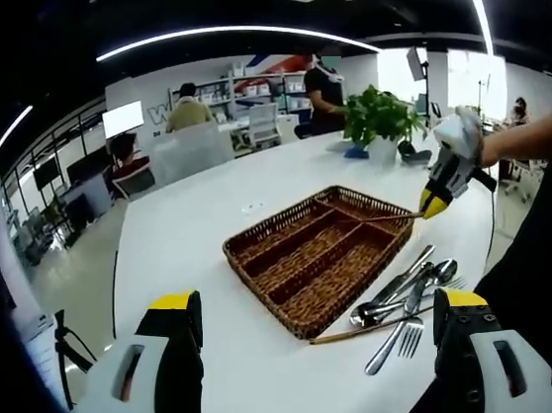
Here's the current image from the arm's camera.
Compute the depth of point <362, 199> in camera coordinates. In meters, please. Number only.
0.495
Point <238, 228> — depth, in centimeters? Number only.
54.8
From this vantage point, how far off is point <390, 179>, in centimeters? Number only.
60.4
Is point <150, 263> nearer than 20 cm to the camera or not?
No.
